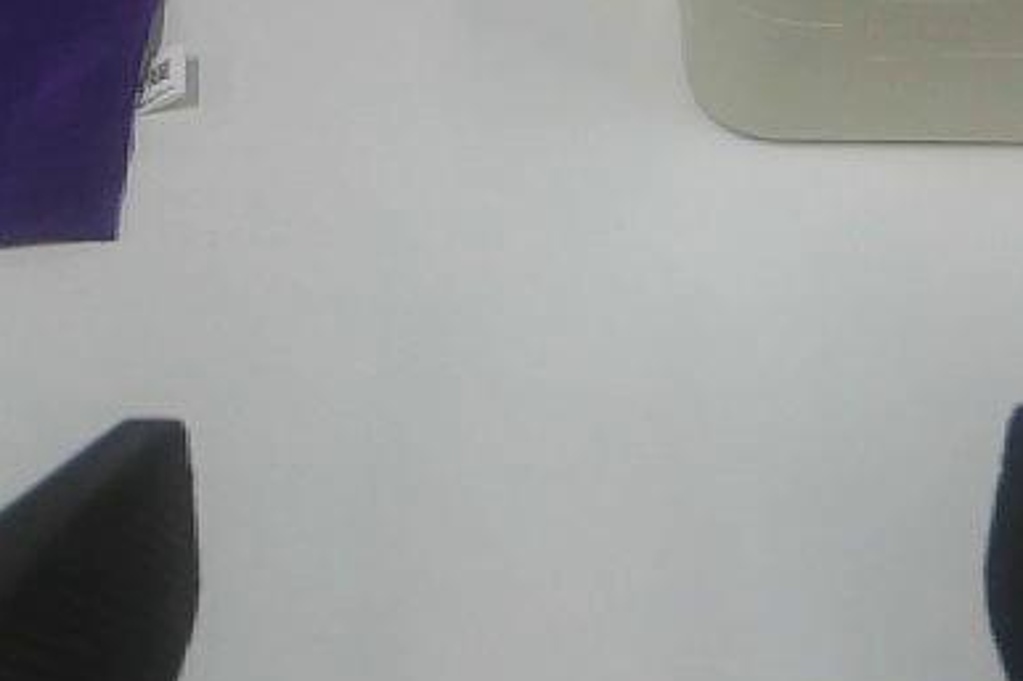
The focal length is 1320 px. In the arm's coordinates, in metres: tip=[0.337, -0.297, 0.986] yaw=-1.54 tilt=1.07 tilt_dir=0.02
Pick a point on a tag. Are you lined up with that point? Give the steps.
Tag: at (168, 83)
Spot straight below the gripper: below the picture
Error right in the picture ≈ -0.140 m
Error up in the picture ≈ 0.276 m
Picture right, in the arm's axes = (cos(yaw), sin(yaw)) = (cos(-1.54), sin(-1.54)) = (0.031, -1.000)
Picture up, in the arm's axes = (-sin(yaw), cos(yaw)) = (1.000, 0.031)
Move = error right × picture right + error up × picture up = -0.140 × (0.031, -1.000) + 0.276 × (1.000, 0.031) = (0.272, 0.149) m
Target = tip + move = (0.337, -0.297) + (0.272, 0.149) = (0.609, -0.148) m
Distance to move = √(0.272² + 0.149²) = 0.310 m
Lined up (within 0.02 m)? 0.310 ≥ 0.02, so no
